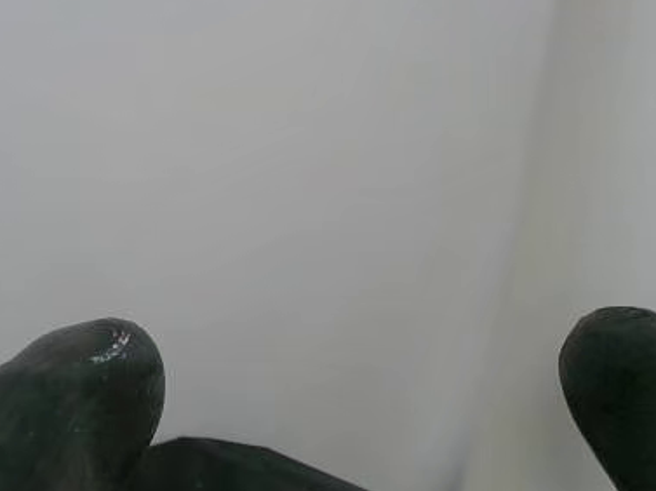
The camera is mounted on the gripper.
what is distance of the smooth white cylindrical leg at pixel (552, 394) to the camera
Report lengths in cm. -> Approximately 10.4 centimeters.
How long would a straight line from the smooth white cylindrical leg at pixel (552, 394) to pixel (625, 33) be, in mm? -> Approximately 53 millimeters.
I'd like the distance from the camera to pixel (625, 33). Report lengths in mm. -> Approximately 104 millimeters.
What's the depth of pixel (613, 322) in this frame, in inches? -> Approximately 3.7 inches.
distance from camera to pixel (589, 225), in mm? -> Approximately 108 millimeters.
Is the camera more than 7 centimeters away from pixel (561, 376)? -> Yes.
